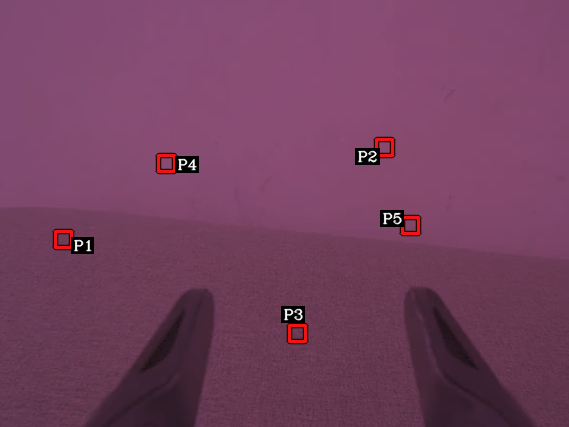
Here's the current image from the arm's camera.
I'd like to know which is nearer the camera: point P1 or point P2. Point P1.
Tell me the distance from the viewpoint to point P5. Around 62.1 cm.
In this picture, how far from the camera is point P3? Around 31.3 cm.
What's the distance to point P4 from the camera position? Around 63.5 cm.
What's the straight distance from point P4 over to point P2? Around 27.2 cm.
